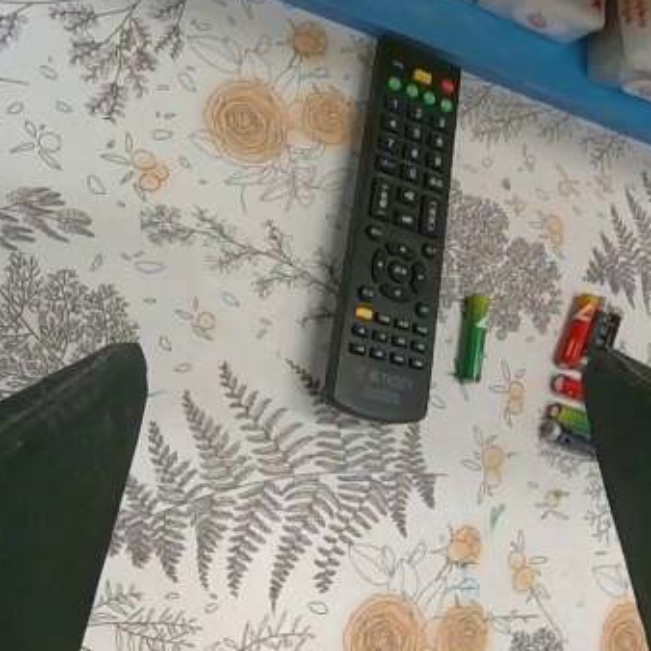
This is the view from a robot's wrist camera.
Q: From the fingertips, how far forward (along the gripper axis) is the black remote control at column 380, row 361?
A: 96 mm more.
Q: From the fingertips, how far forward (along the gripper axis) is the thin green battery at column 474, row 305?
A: 144 mm more.
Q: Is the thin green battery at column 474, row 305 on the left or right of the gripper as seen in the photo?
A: right
